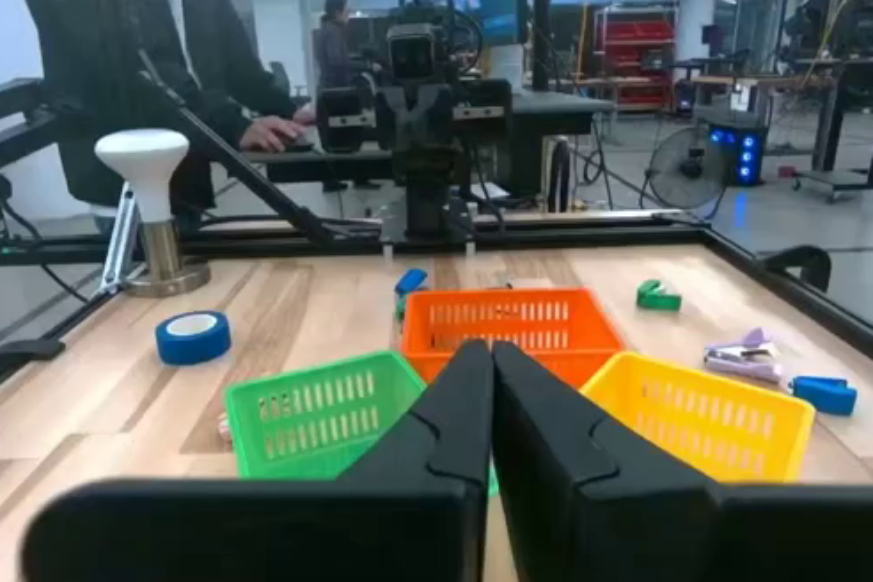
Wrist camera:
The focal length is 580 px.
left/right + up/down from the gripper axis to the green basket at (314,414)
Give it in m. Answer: The gripper should go 0.090m left and 0.165m down.
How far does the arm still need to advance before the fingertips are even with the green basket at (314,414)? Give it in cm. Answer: About 21.9cm along the axis.
